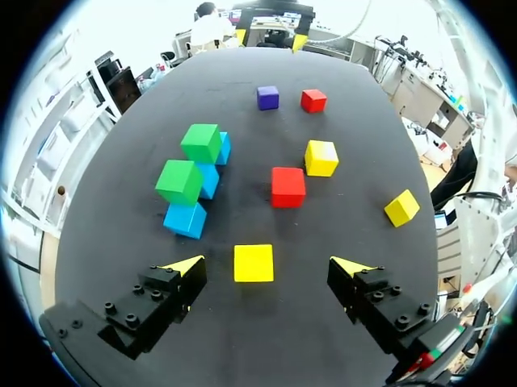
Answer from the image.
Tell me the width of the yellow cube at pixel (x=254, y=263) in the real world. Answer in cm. 3
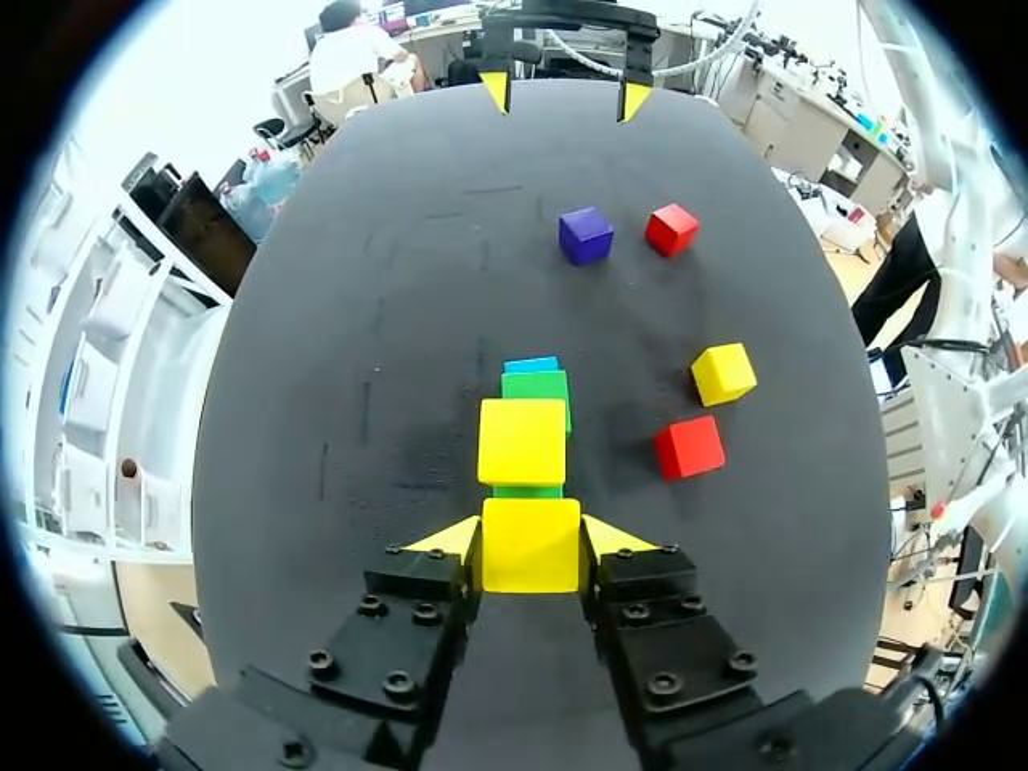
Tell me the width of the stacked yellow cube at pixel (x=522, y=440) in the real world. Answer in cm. 3
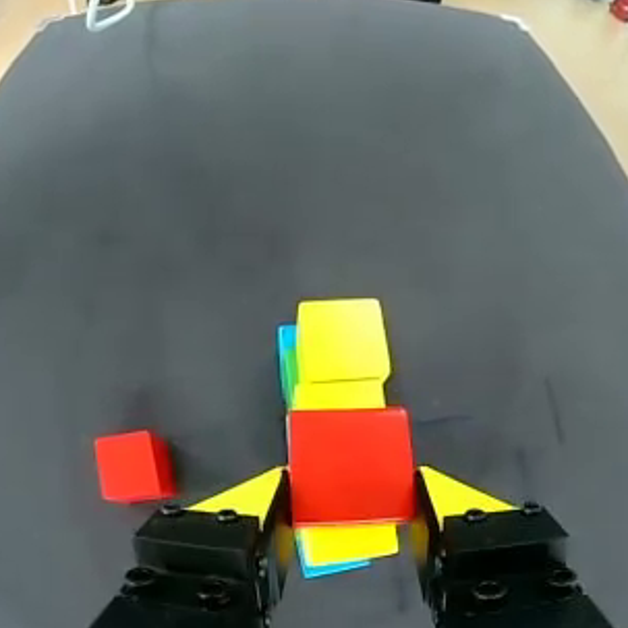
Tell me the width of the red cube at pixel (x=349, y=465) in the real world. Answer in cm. 3
